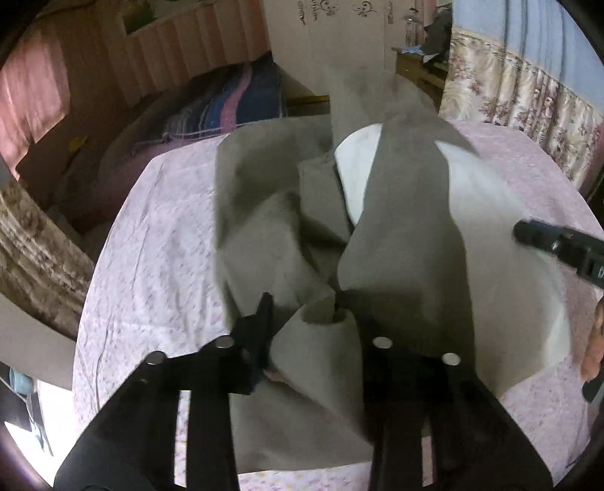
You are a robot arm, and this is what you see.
Can you estimate how far the spot at column 202, row 232 is from the pink bed cover at column 159, row 234? Give it in millimeters. Just the number.
74
Can you estimate how far the spot at column 147, row 106 is from the spot at column 340, row 69? Give it in millimeters. Just the number.
2463
Can you estimate how far the spot at column 308, row 47 is from the spot at column 375, row 56? Give it in millimeters. Just the number.
720
Can you estimate how far the spot at column 199, row 423 is from the spot at column 192, row 75? Give it in millimeters. Just the number.
3377
Depth to the pink bed cover at column 159, row 234, please. Give it in millimeters. Just the number.
278
the spot at column 340, row 69 or the spot at column 375, row 56 nearer to camera
spot at column 340, row 69
The spot at column 192, row 75 is how far from the camera? Give it in millimeters. Just the number.
2195
